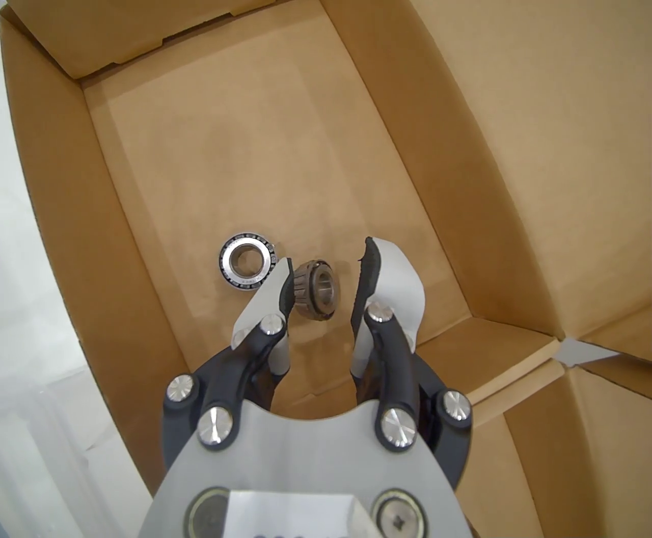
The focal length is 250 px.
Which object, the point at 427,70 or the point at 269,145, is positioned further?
the point at 269,145

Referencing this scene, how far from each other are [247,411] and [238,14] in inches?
9.96

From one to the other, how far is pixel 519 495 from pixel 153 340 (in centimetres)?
29.5

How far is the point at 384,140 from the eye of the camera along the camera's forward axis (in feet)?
0.573

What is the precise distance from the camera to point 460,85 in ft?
0.367

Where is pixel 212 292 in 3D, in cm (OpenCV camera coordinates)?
(-7.2, 2.3, 16.5)

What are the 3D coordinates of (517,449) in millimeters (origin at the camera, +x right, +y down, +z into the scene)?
(151, 145, 166)

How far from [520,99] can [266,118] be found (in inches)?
5.95

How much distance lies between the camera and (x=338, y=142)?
0.174 metres

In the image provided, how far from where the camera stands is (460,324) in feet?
0.553

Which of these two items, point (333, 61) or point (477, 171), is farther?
point (333, 61)

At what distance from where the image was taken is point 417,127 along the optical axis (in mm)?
146

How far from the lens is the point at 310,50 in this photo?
0.579 ft

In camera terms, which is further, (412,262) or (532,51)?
(412,262)

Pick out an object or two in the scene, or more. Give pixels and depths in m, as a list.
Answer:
- tapered metal bearing [314,290]: 0.127 m

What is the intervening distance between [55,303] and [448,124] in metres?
0.286

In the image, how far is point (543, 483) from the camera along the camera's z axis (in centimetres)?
14.9

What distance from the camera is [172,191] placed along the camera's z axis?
167 mm
